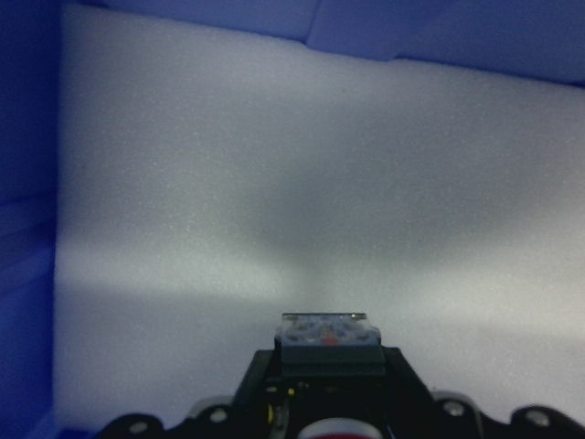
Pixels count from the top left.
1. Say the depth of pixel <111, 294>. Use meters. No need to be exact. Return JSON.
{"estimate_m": 0.18}
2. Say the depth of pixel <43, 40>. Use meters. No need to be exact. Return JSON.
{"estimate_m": 0.15}
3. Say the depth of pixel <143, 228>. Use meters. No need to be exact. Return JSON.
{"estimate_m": 0.18}
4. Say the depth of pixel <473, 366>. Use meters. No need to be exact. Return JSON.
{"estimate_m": 0.19}
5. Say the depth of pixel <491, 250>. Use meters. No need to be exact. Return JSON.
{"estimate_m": 0.19}
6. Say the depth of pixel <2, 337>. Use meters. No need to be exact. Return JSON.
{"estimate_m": 0.15}
